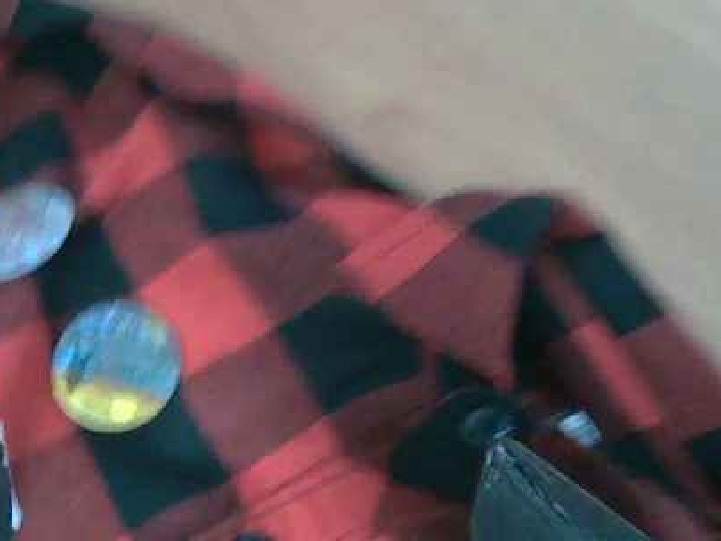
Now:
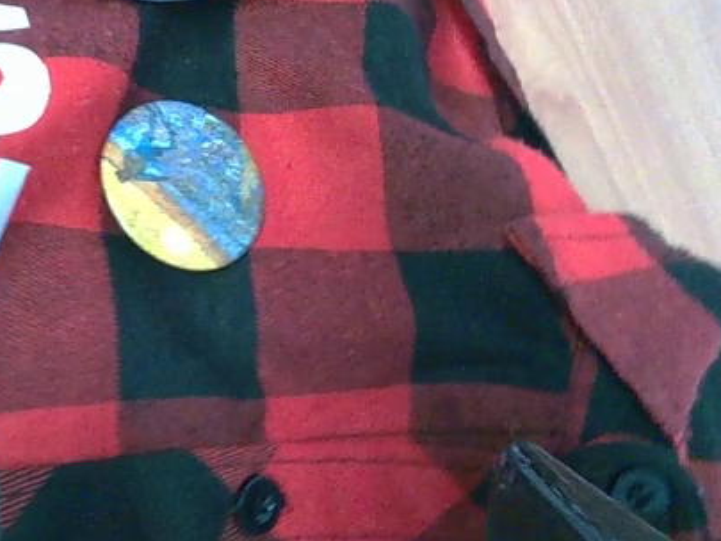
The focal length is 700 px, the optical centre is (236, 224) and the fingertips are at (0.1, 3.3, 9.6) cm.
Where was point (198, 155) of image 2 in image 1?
[114, 345]
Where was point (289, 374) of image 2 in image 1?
[240, 452]
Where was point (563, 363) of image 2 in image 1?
[413, 349]
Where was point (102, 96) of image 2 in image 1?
[33, 346]
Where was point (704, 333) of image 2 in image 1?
[498, 279]
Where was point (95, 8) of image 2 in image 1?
[5, 291]
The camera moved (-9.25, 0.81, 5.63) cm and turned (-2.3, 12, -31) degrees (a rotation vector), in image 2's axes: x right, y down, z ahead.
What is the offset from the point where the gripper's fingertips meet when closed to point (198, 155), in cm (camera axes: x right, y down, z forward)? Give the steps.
In image 1: (114, 345)
Lens distortion: small
Corrected for the turn = (114, 345) rotated by (2.3, -12, 31) degrees = (-79, 199)
Parallax in x = -79 - 198 = -277 px
Pixels from centre = -79 - 236 = -315 px
Depth = (focal length × move right - pixels from centre × move ahead) / parallax = (700 × (-9.25) - (-315) × 5.63) / (-277) = (-6475 - (-1773.45)) / (-277) = -4701.55 / (-277) = 17.0 cm
Right of the camera = (x - centre x) × depth / focal length = (198 - 236) × 17.0 / 700 = -0.9 cm
Down from the camera = (y - centre y) × depth / focal length = (155 - 224) × 17.0 / 700 = -1.7 cm
Offset = (right, down, depth) - fingertips = (-0.9, -1.7, 17.0) - (0.1, 3.3, 9.6) = (-1.0, -5.0, 7.4) cm
Between the fingers? no
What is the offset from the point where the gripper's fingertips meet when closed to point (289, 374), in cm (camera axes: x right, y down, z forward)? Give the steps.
In image 1: (240, 452)
Lens distortion: small
Corrected for the turn = (240, 452) rotated by (2.3, -12, 31) degrees = (-16, 360)
Parallax in x = -16 - 289 = -305 px
Pixels from centre = -16 - 236 = -252 px
Depth = (focal length × move right - pixels from centre × move ahead) / parallax = (700 × (-9.25) - (-252) × 5.63) / (-305) = (-6475 - (-1418.76)) / (-305) = -5056.24 / (-305) = 16.6 cm
Right of the camera = (x - centre x) × depth / focal length = (289 - 236) × 16.6 / 700 = 1.3 cm
Down from the camera = (y - centre y) × depth / focal length = (374 - 224) × 16.6 / 700 = 3.6 cm
Offset = (right, down, depth) - fingertips = (1.3, 3.6, 16.6) - (0.1, 3.3, 9.6) = (1.2, 0.3, 7.0) cm
Between the fingers? no
